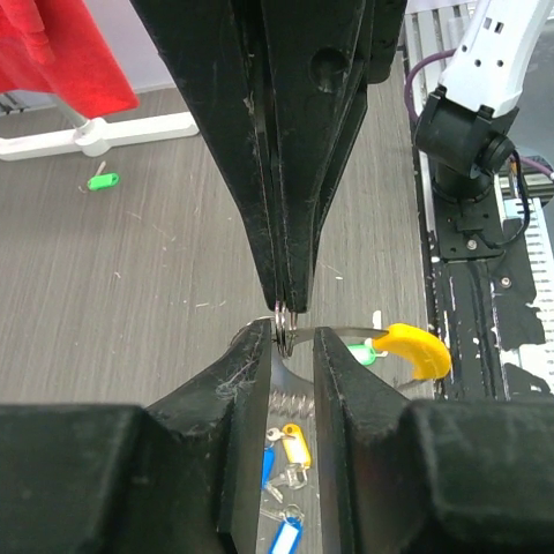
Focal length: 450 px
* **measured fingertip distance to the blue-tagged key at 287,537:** 36.3 cm
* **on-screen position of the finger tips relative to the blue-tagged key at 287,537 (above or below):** above
